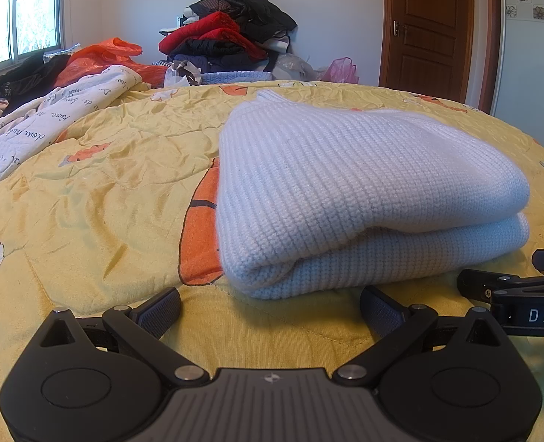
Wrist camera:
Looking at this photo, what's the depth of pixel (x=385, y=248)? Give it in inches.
around 5.4 inches
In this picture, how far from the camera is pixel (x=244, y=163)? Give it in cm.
around 16.2 centimeters
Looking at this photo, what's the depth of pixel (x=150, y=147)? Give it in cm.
around 30.6 centimeters
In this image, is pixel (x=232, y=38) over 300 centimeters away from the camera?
no
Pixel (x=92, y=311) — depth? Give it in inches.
around 5.1 inches
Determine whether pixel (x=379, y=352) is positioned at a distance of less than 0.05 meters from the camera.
no
